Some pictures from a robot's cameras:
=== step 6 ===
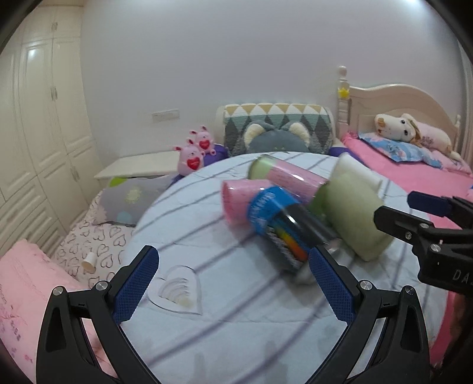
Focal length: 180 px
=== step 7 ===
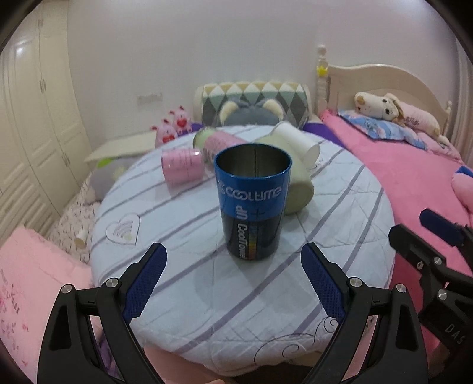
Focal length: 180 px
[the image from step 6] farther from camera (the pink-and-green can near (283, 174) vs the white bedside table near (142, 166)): white bedside table
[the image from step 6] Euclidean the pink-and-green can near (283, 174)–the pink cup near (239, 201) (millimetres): 86
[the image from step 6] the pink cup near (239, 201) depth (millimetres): 225
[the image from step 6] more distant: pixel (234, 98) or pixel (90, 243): pixel (234, 98)
